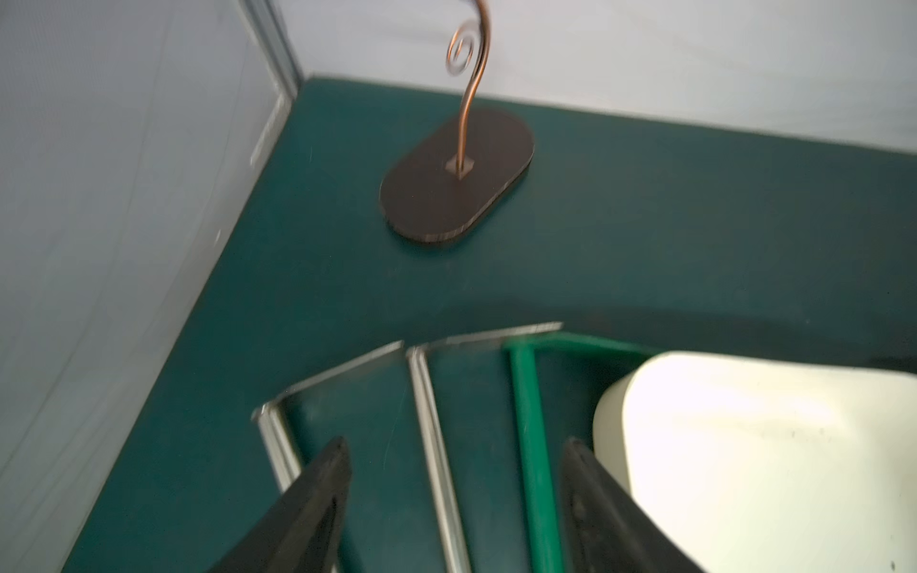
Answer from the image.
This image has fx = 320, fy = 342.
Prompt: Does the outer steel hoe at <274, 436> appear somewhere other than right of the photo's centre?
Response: yes

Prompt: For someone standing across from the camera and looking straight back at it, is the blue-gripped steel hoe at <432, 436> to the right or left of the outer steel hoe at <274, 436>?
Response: left

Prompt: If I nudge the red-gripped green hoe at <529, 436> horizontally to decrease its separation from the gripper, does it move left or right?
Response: left

